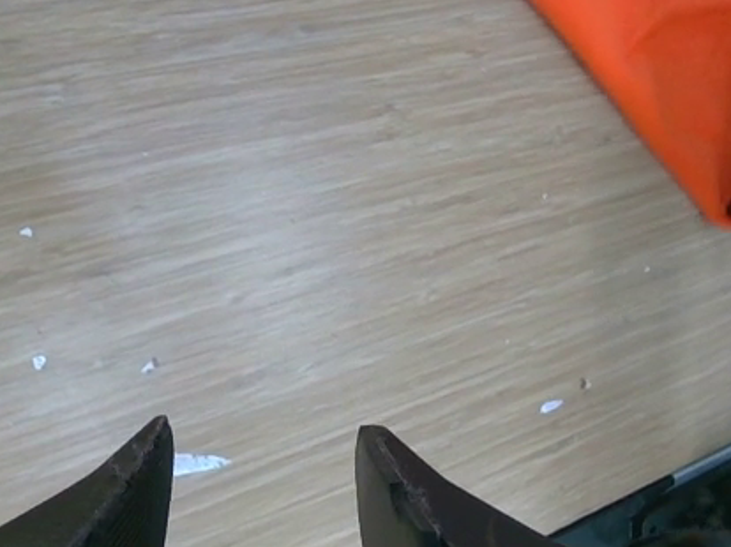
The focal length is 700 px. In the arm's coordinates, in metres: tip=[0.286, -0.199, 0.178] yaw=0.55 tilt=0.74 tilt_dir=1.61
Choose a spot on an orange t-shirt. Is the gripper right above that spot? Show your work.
Orange t-shirt: at (671, 29)
Spot straight below the gripper: (112, 306)
Gap right in the picture ≈ 0.305 m
Gap up in the picture ≈ 0.133 m
Picture right, in the arm's axes = (cos(yaw), sin(yaw)) = (cos(0.55), sin(0.55)) = (0.853, 0.523)
Picture up, in the arm's axes = (-sin(yaw), cos(yaw)) = (-0.523, 0.853)
Move = gap right * picture right + gap up * picture up = 0.305 * (0.853, 0.523) + 0.133 * (-0.523, 0.853) = (0.191, 0.273) m
Target = tip + move = (0.286, -0.199) + (0.191, 0.273) = (0.477, 0.074) m
Distance to move = sqrt(0.191^2 + 0.273^2) = 0.333 m
Lined up (within 0.02 m)? 0.333 >= 0.02, so no
